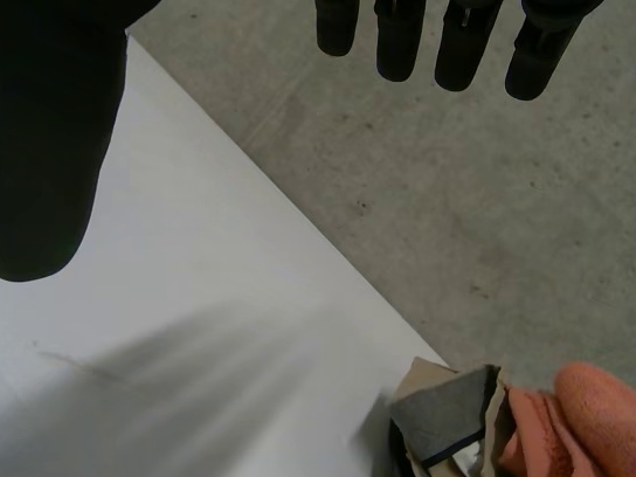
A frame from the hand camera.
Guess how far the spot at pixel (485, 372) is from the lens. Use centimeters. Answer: The spot at pixel (485, 372) sits about 37.1 cm away.
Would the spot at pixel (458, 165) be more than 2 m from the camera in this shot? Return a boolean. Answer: False
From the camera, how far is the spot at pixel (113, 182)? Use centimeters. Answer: The camera is 38.6 cm from the spot at pixel (113, 182).
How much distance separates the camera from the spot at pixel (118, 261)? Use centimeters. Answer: 31.7 cm from the camera.
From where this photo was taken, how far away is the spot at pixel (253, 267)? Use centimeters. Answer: About 45.6 cm from the camera.
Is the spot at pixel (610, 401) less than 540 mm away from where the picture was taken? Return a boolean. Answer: True
